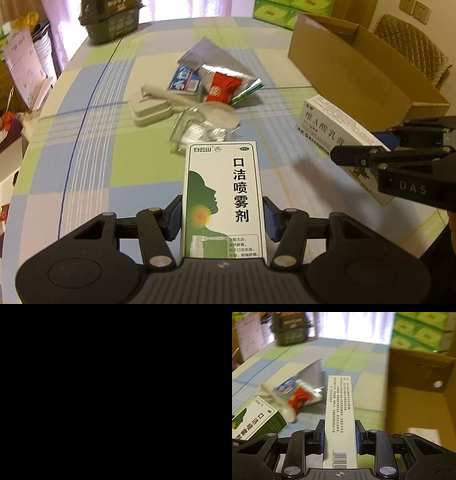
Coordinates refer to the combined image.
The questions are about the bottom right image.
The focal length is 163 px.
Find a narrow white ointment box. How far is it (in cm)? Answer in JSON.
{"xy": [340, 416], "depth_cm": 12.9}
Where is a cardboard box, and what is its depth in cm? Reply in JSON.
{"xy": [444, 408], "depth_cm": 40.0}
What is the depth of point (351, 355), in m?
0.659
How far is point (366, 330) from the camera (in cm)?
159.1
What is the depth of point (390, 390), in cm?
47.4
